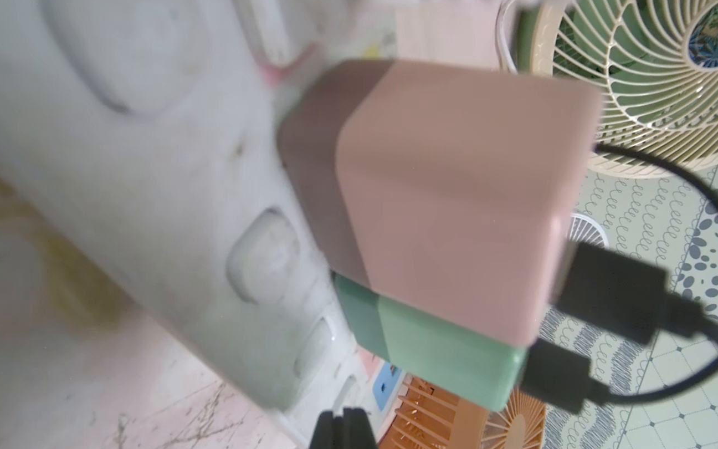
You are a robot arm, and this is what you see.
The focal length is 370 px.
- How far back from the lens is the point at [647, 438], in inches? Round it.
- 24 in, roughly.
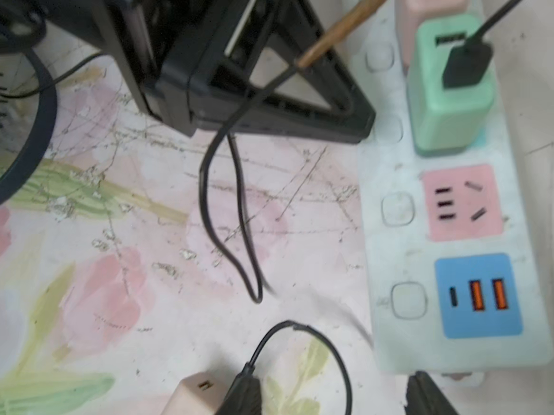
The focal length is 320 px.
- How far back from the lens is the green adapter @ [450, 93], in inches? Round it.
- 4 in, roughly.
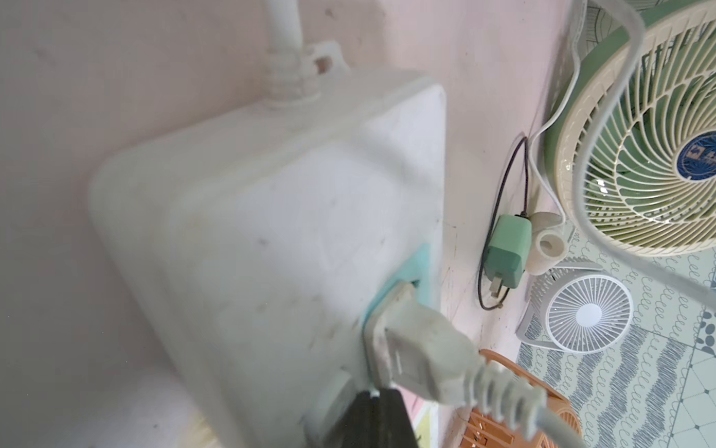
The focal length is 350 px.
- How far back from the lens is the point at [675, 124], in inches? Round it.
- 11 in, roughly.
